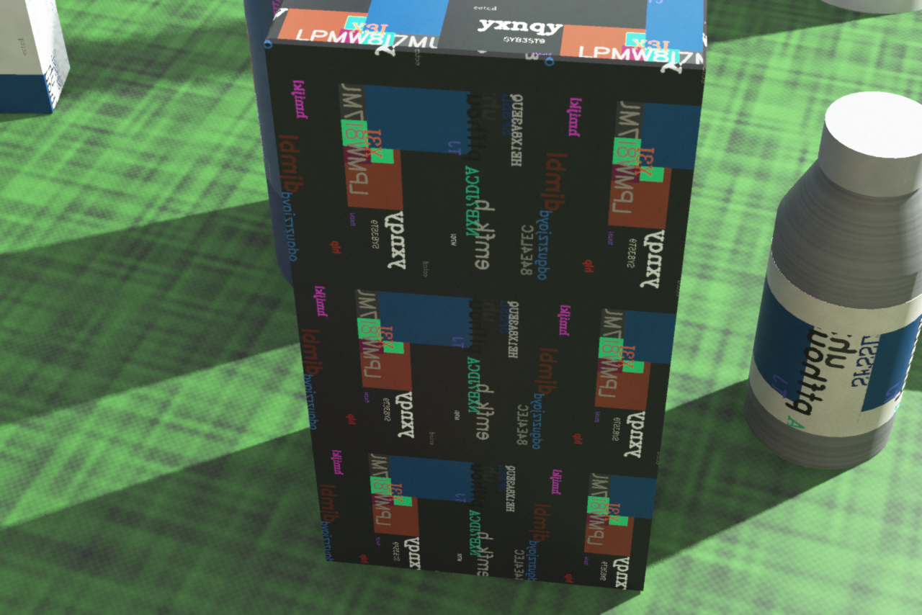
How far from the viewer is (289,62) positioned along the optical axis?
313 mm

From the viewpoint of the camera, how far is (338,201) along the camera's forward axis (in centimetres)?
33.8

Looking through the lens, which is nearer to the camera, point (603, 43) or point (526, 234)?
point (603, 43)

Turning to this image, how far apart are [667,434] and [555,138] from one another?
0.173 m

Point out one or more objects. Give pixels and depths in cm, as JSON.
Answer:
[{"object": "box", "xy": [488, 271], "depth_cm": 34.7}]

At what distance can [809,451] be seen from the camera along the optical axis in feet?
1.482

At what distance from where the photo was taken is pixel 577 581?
0.423 m

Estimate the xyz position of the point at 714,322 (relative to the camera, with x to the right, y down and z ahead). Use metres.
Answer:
(0.086, 0.005, 0.504)

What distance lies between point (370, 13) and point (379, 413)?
0.113 m

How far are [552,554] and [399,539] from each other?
0.143 ft

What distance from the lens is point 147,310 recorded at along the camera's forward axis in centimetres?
51.2

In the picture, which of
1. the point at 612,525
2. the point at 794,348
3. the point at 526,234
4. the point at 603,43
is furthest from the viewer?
the point at 794,348

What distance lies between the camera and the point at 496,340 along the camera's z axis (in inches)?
14.23

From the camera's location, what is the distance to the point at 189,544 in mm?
437

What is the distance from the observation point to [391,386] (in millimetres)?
377

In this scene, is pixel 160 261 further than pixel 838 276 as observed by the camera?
Yes

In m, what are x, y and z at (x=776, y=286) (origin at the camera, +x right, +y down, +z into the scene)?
(0.091, -0.006, 0.426)

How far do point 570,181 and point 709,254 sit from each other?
21.5 cm
